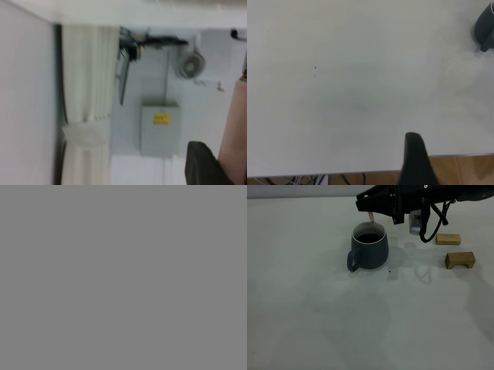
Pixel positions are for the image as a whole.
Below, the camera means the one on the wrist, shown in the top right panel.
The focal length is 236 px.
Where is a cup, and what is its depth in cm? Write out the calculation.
Pixel: (485, 26)
Opposite edges: (483, 10), (483, 51)
Apparent size = 51 - 10 = 41 px
Actual size ≈ 9.2 cm
Depth = focal length · actual size / apparent size = 236 · 9.2 / 41 = 53.0 cm
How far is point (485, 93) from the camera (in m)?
0.521
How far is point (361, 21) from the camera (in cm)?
58.5
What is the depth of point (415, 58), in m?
0.549
